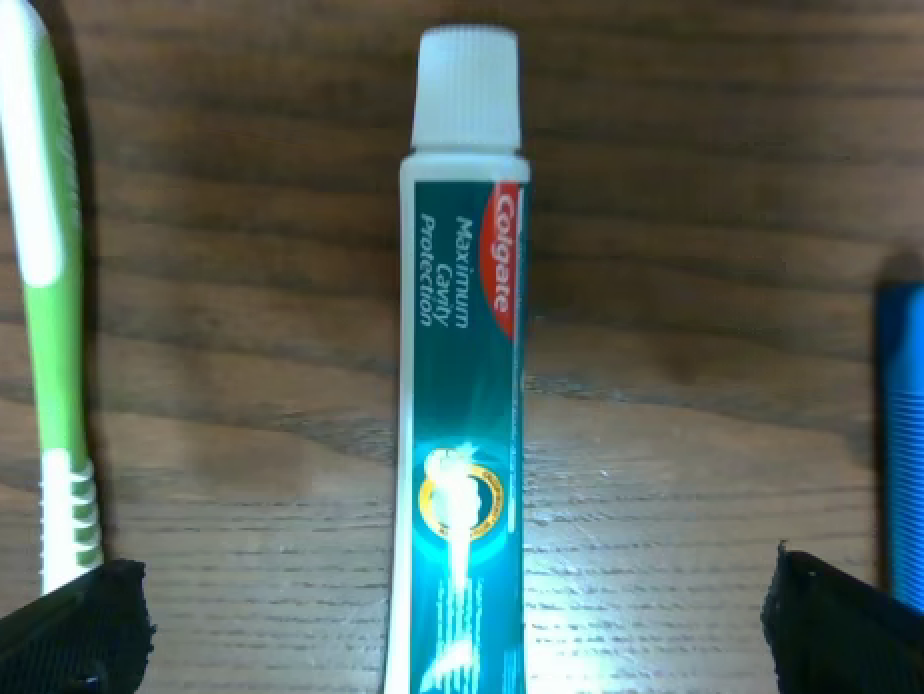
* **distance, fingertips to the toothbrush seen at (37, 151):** 10.1 cm
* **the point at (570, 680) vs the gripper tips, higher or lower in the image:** lower
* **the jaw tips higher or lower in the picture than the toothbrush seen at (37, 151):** lower
